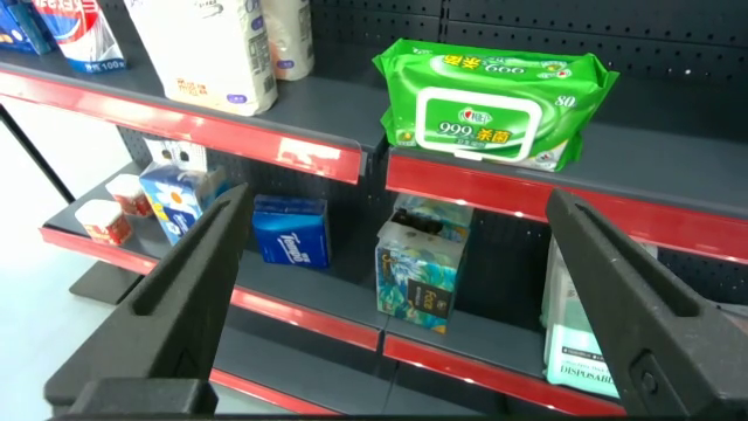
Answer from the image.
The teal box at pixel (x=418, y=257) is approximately 132 mm in width.
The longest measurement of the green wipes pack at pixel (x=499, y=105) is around 186 mm.
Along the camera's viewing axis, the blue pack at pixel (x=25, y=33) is 598 mm out.
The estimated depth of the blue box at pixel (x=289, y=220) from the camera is 728 mm.
